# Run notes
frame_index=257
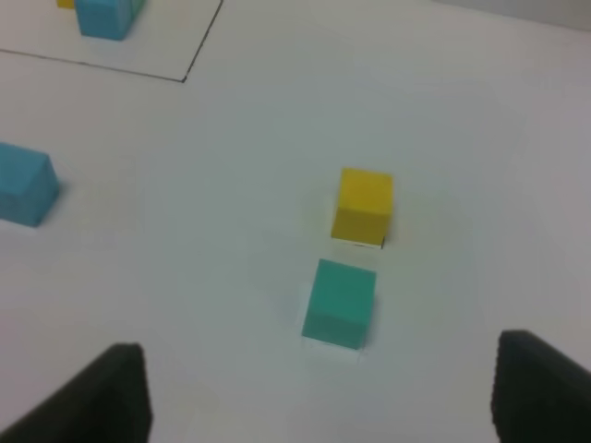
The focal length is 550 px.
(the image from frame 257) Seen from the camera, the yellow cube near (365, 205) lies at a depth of 40.8 cm.
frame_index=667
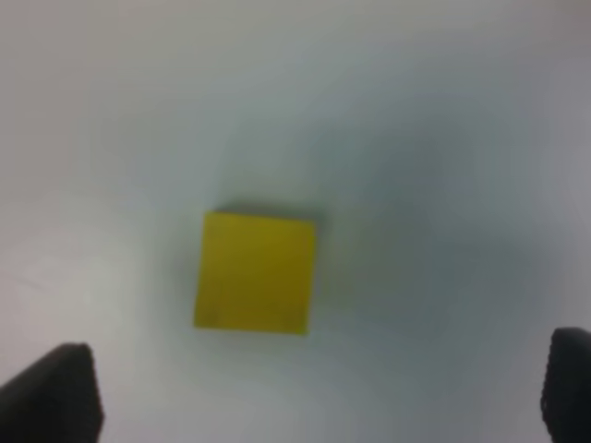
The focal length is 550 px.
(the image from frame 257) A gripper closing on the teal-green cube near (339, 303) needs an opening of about 4.1 cm.
